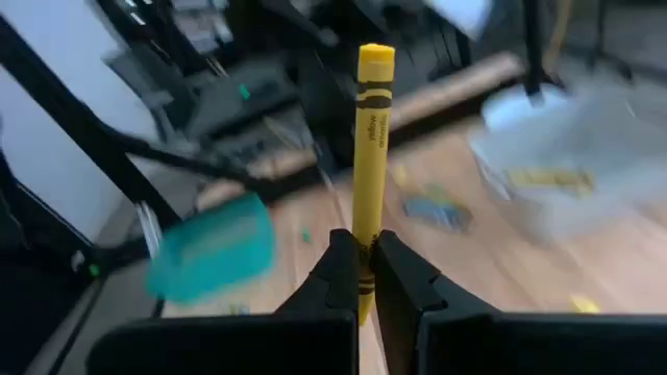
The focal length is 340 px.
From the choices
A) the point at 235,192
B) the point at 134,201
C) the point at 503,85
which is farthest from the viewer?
the point at 235,192

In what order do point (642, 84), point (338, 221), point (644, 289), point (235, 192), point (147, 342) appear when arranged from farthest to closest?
point (642, 84)
point (235, 192)
point (338, 221)
point (644, 289)
point (147, 342)

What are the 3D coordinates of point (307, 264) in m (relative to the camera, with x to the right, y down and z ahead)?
(-0.046, 0.110, 0.487)

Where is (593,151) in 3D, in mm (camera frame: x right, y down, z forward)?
(334, -48, 440)

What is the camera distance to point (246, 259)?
0.479 metres

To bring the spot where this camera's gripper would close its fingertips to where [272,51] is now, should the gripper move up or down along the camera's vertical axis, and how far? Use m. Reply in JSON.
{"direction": "up", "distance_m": 0.118}

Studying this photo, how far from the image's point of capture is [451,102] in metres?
0.669

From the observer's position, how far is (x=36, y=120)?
2558 millimetres

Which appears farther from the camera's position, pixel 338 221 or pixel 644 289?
pixel 338 221

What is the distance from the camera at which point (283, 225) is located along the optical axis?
58.1 cm

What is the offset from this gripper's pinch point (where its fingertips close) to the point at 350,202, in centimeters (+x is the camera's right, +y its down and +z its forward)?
(0.8, 0.6, 45.1)

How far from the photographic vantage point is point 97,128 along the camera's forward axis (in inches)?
20.19

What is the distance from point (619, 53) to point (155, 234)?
2.726 m

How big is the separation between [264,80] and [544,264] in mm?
938

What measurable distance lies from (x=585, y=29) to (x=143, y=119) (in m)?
3.744

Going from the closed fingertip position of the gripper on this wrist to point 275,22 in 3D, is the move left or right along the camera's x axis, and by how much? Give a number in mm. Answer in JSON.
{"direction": "left", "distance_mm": 55}

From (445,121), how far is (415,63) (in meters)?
2.834

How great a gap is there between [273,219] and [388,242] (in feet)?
1.741

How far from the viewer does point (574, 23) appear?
2.645m

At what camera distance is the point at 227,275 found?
1.610 feet

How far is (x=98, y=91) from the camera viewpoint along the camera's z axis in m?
2.835

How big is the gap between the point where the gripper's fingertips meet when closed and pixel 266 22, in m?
0.192

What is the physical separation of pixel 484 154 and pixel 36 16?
346.9 cm

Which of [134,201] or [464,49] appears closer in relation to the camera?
[134,201]

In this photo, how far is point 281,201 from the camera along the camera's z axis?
638 millimetres

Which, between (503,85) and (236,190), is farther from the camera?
(236,190)

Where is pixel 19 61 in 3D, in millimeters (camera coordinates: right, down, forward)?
(-430, -169, 449)
